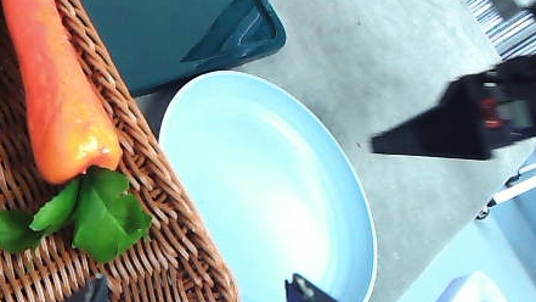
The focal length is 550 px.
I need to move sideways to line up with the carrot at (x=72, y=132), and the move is 6 cm to the left.
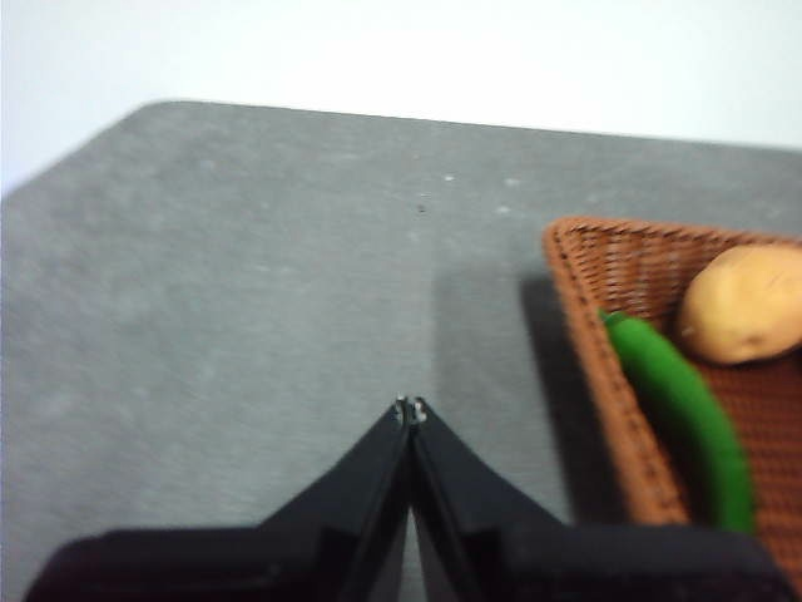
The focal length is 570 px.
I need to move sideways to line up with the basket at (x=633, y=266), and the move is 14 cm to the right.
